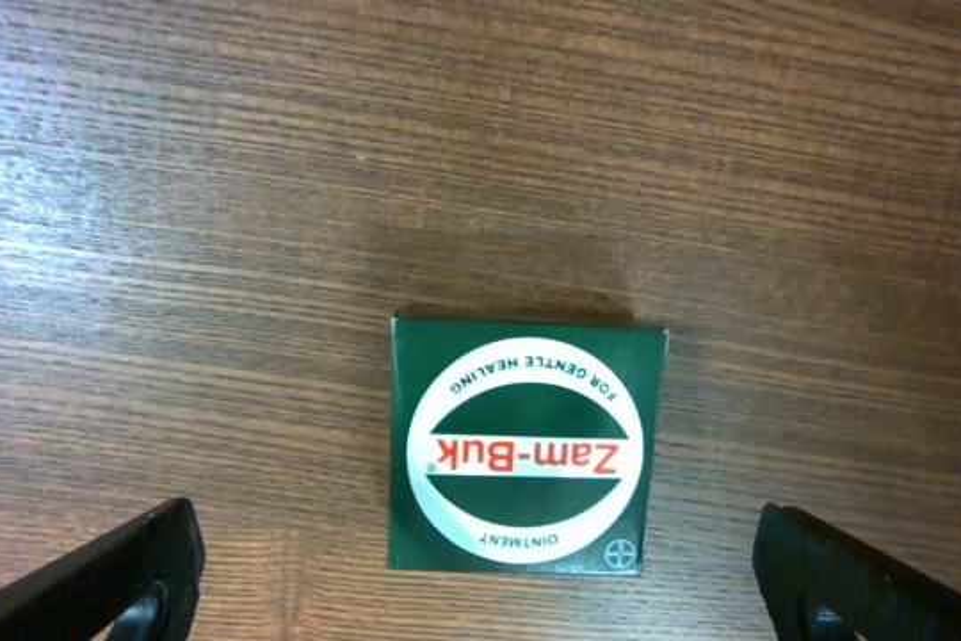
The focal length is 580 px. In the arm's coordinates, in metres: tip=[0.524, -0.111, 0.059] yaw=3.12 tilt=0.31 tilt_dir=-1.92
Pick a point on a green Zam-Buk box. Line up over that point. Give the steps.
Green Zam-Buk box: at (527, 442)
Where the gripper would land: (475, 444)
Gap right in the image ≈ 0.013 m
Gap up in the image ≈ 0.000 m
Image right, in the arm's axes = (cos(yaw), sin(yaw)) = (cos(3.12), sin(3.12)) = (-1.000, 0.022)
Image up, in the arm's axes = (-sin(yaw), cos(yaw)) = (-0.022, -1.000)
Move = gap right * image right + gap up * image up = 0.013 * (-1.000, 0.022) + 0.000 * (-0.022, -1.000) = (-0.013, 0.000) m
New position = tip + move = (0.524, -0.111) + (-0.013, 0.000) = (0.511, -0.111) m
Length of the move = sqrt((-0.013)^2 + 0.000^2) = 0.013 m
Lined up before the move (within 0.02 m)? 0.013 < 0.02, so yes
